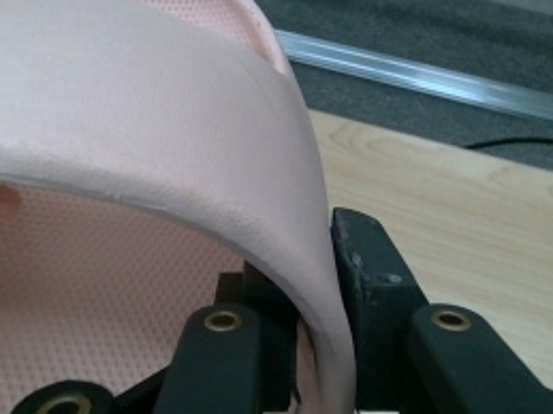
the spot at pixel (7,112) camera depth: 63 millimeters
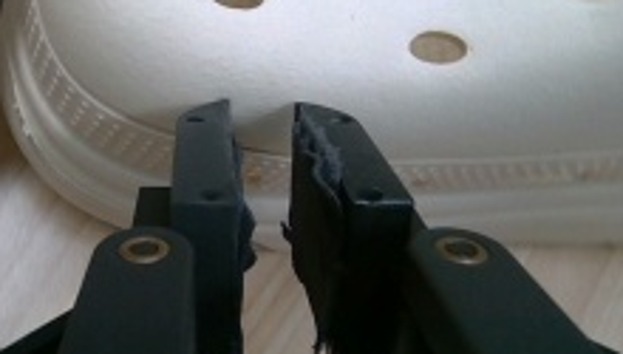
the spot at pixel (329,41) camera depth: 101 millimeters
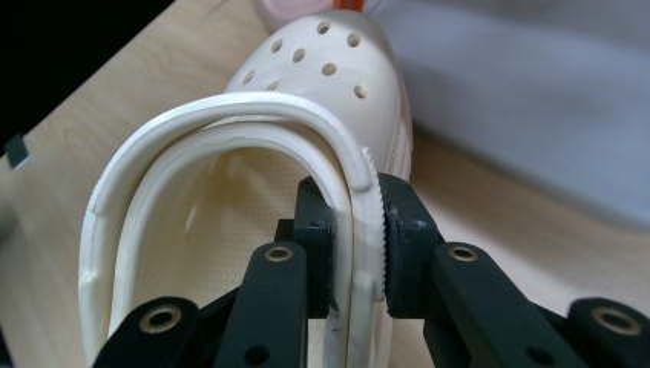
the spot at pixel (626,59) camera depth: 194 millimeters
